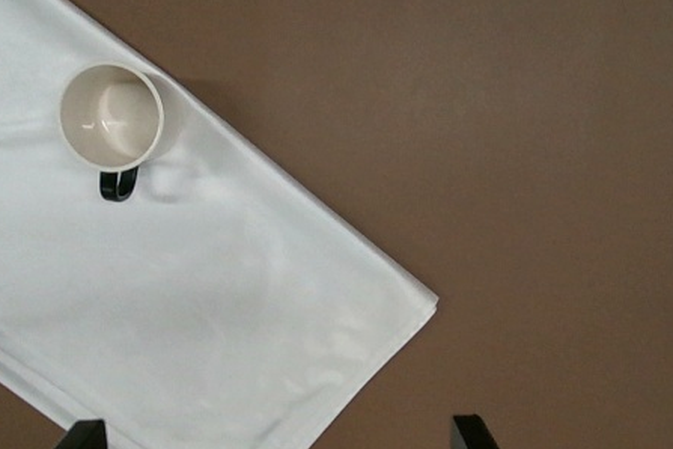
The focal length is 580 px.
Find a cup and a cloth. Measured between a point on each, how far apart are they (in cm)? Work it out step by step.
Cup: at (110, 106), depth: about 58.3 cm
Cloth: at (211, 315), depth: about 60.6 cm
Offset across the image: about 23.5 cm
Depth offset = 60.6 - 58.3 = 2.3 cm
Distance = sqrt(offset across the image^2 + depth offset^2) = sqrt(23.5^2 + 2.3^2) = 23.6 cm
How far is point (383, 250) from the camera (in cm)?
59.6
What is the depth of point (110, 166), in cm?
55.5
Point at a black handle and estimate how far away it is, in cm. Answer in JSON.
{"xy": [116, 187], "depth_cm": 57.5}
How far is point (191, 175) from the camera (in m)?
0.590
